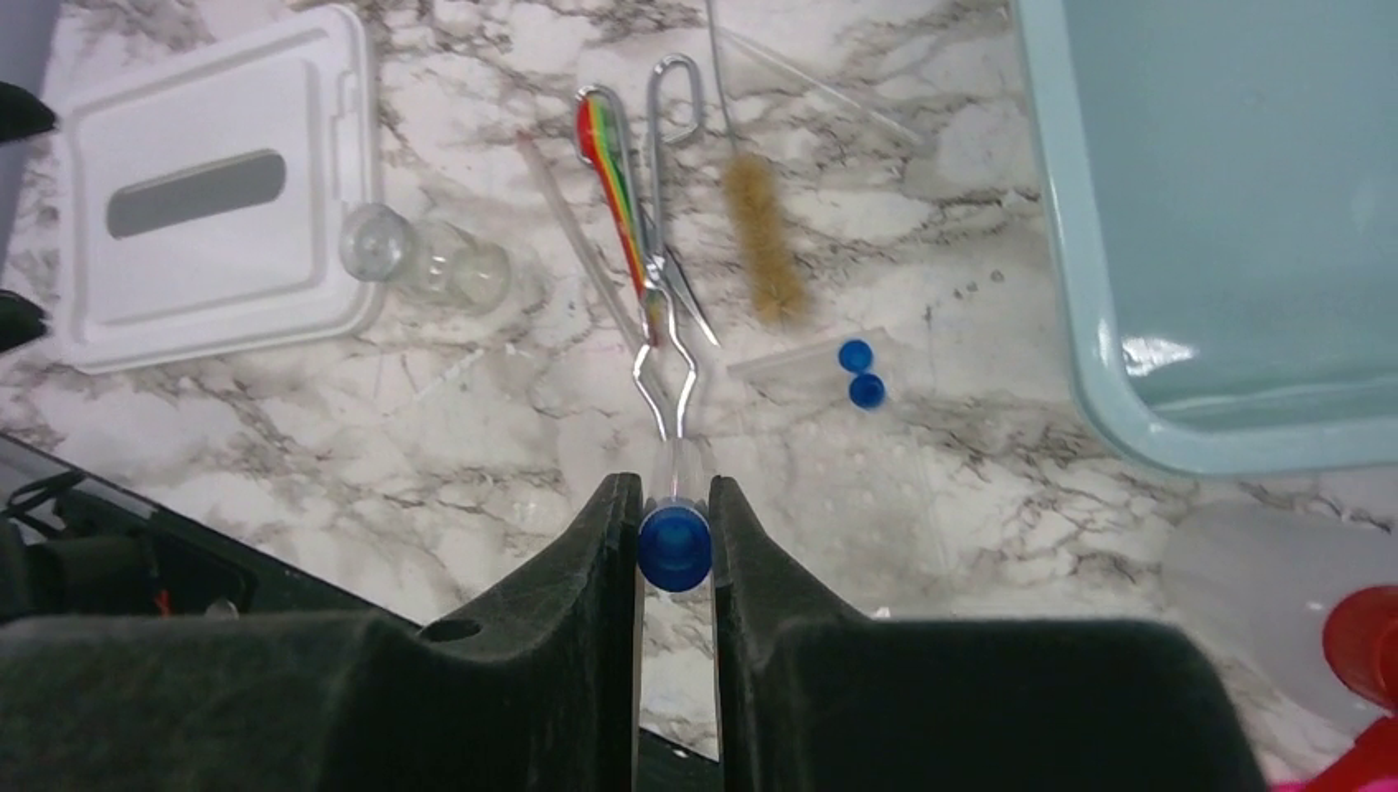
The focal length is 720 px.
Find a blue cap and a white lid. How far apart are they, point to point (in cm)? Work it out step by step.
Blue cap: at (676, 545), depth: about 12.0 cm
White lid: at (220, 149), depth: about 48.2 cm
Offset in the image plane: about 37.9 cm
Depth offset = 48.2 - 12.0 = 36.2 cm
Distance = sqrt(offset in the image plane^2 + depth offset^2) = sqrt(37.9^2 + 36.2^2) = 52.4 cm
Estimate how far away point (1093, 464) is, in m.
0.320
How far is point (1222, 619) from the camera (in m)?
0.300
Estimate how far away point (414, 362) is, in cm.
43.9
